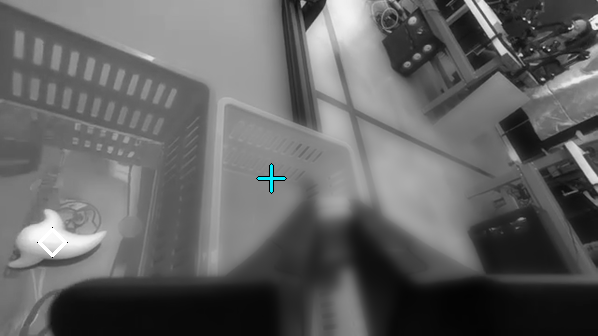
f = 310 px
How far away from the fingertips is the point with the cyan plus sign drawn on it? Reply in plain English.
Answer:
Close to 5.6 inches.
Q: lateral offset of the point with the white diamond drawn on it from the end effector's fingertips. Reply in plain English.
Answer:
For the point with the white diamond drawn on it: 4.8 inches left.
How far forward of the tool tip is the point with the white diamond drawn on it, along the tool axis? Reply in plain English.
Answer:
Estimated 0.8 inches.
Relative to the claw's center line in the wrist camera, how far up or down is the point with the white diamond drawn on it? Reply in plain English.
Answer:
1.0 inches down.
